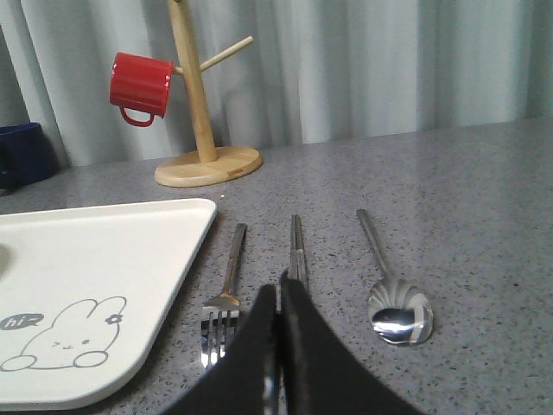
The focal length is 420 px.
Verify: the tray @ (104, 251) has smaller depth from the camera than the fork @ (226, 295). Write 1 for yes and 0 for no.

0

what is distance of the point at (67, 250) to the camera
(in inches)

The depth is 15.9 inches.

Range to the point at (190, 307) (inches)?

About 11.7 inches.

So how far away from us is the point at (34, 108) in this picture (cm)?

It's about 68.1 centimeters away.

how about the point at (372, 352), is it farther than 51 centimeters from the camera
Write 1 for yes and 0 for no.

0

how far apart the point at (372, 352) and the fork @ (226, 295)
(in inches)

About 3.9 inches.

